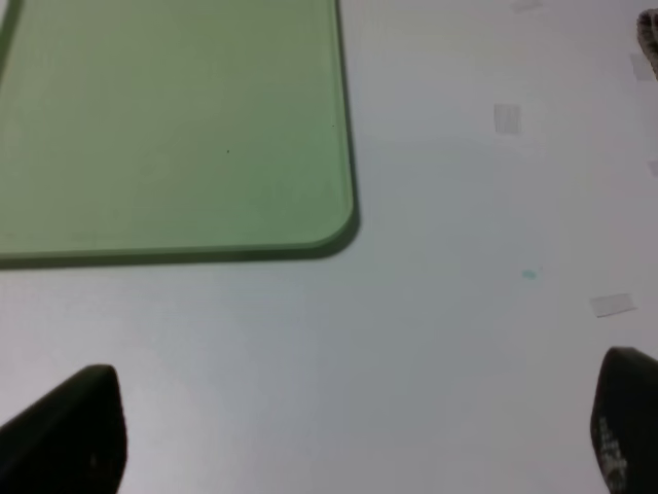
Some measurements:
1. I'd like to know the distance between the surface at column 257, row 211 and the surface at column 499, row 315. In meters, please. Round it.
0.17 m
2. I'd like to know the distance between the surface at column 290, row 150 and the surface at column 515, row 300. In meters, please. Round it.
0.19 m
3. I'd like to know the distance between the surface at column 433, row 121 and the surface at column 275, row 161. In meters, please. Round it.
0.13 m
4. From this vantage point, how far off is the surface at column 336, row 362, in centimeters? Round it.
37 cm
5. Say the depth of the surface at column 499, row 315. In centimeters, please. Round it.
39 cm
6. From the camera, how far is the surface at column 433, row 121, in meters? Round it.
0.48 m
